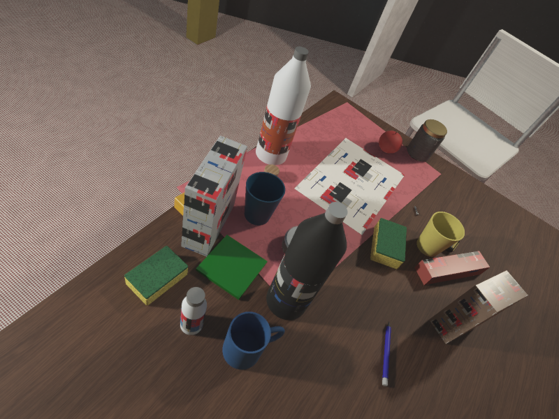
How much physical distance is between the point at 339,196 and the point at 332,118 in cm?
33.3

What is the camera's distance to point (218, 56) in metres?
2.62

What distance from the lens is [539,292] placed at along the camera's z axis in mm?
987

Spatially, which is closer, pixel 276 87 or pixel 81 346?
pixel 81 346

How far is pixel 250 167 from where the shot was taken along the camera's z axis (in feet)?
3.34

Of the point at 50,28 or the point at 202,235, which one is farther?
the point at 50,28

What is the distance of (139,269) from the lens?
73.9 centimetres

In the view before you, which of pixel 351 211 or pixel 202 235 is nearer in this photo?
pixel 202 235

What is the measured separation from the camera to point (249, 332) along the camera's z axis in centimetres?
73.8

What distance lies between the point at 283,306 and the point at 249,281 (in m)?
0.10

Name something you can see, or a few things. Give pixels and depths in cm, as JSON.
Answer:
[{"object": "sponge", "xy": [156, 275], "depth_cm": 73.9}, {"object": "bottle", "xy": [284, 109], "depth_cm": 90.1}, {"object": "jar", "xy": [427, 140], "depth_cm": 113.9}, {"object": "cup", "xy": [264, 191], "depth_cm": 91.1}]

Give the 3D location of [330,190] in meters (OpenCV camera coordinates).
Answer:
(0.136, -0.050, 1.033)

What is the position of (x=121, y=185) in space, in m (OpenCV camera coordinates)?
(-0.734, -0.112, 1.790)

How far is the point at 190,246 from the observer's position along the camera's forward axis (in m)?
0.82

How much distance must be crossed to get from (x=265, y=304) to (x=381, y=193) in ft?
1.59

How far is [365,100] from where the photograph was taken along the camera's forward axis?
106.88 inches

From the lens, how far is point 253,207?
84.7cm

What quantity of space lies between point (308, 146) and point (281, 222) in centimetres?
30.2
